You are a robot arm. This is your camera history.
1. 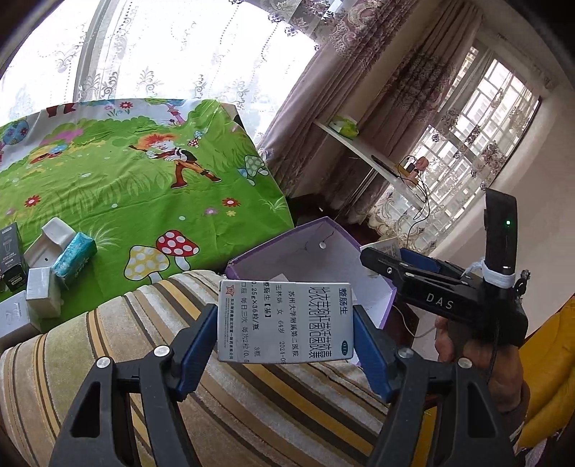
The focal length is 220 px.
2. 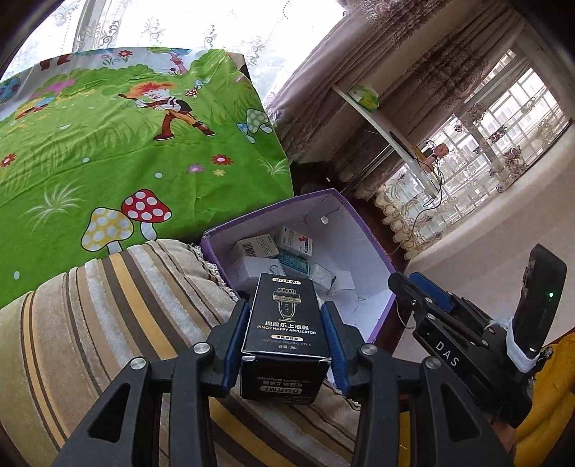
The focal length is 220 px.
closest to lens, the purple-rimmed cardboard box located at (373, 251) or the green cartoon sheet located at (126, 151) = The green cartoon sheet
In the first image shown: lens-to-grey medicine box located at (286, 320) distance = 10.0 cm
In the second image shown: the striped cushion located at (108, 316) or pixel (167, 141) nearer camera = The striped cushion located at (108, 316)
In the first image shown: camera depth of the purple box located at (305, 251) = 57.7 cm
